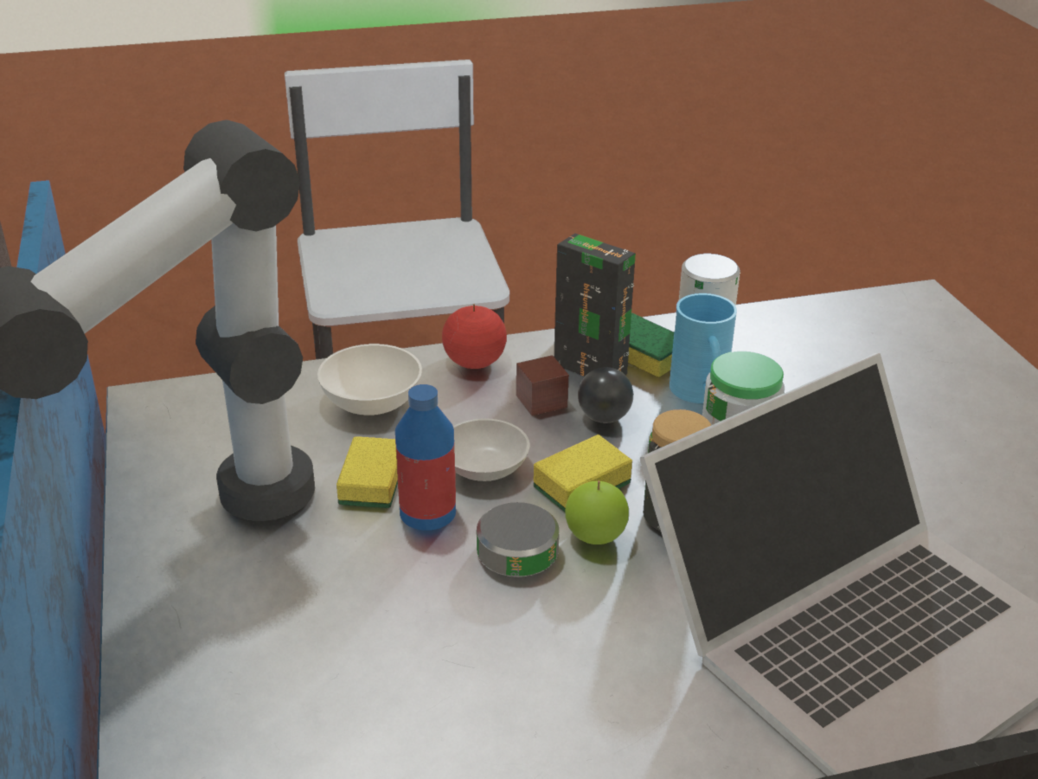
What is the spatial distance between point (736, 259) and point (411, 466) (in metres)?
2.71

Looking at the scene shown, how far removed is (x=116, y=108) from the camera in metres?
4.82

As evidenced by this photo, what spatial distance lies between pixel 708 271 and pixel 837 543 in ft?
1.50

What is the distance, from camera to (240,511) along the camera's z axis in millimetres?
1293

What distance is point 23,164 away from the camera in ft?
14.30

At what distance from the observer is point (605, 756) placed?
3.428 ft

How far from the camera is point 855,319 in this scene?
1.67 m

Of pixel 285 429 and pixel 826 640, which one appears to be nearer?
pixel 826 640

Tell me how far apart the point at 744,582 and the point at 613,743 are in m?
0.21

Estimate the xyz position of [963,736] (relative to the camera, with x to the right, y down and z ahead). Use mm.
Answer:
(384, 300, 1052)

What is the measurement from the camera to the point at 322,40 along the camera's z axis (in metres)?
5.56

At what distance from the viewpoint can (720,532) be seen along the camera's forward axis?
3.753 feet

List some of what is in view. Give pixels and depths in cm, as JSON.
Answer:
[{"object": "laptop", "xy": [837, 581], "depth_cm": 121.4}, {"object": "can", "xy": [517, 539], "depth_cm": 122.7}]

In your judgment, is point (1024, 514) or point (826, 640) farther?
point (1024, 514)

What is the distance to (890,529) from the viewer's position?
4.117 ft

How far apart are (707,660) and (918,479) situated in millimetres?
401

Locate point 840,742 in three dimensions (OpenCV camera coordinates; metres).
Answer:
(0.276, 0.303, 1.045)

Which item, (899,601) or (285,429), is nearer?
(899,601)
